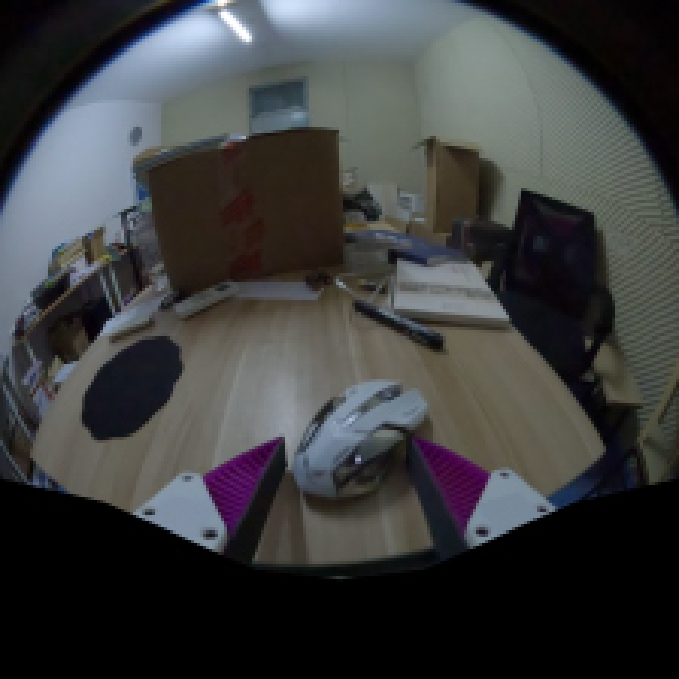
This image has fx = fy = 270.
closer one? point x=504, y=416 / point x=331, y=359
Tell me briefly.
Answer:
Point x=504, y=416.
closer one? point x=389, y=462 / point x=410, y=228
Tell me briefly.
Answer:
Point x=389, y=462.
closer one? point x=398, y=441 / point x=444, y=153
Tell me briefly.
Answer:
Point x=398, y=441.
